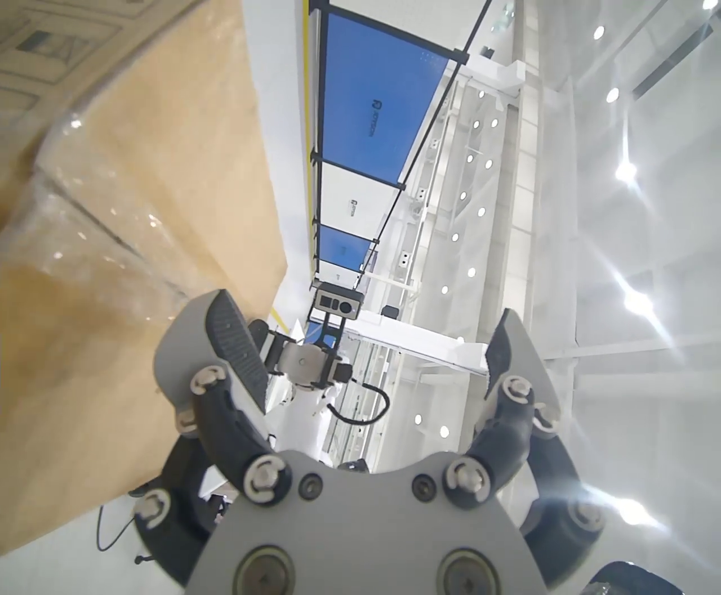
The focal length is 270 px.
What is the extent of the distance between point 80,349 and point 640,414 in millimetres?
4813

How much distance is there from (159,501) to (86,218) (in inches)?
3.64

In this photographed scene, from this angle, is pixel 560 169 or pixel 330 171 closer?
pixel 330 171

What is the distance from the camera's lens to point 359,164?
9.759 ft

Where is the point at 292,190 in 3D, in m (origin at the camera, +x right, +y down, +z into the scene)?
(-0.786, -1.118, 2.796)

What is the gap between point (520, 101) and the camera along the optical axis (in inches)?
223.99

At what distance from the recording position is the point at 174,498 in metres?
0.065

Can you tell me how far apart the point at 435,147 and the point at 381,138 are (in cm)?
528.1

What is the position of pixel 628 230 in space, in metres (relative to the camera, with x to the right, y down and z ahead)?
(3.823, -0.977, 3.718)

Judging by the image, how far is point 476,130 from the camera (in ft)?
23.290

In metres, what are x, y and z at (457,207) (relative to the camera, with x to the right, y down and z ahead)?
(2.365, -2.393, 7.112)

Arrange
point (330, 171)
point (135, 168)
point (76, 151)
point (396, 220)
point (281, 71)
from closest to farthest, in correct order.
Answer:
point (76, 151)
point (135, 168)
point (281, 71)
point (330, 171)
point (396, 220)

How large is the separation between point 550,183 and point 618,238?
6.661 ft

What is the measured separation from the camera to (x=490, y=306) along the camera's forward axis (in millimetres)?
5577

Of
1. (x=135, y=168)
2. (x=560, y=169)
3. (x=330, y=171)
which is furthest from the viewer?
(x=560, y=169)

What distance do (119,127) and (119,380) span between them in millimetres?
112

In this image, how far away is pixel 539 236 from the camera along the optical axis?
5.330 m

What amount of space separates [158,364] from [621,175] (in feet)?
19.372

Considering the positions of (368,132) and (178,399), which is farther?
(368,132)

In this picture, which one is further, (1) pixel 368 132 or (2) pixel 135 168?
(1) pixel 368 132

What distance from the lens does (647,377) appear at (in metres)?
3.110

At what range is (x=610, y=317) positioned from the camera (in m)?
3.762

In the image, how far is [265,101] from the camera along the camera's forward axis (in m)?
1.697
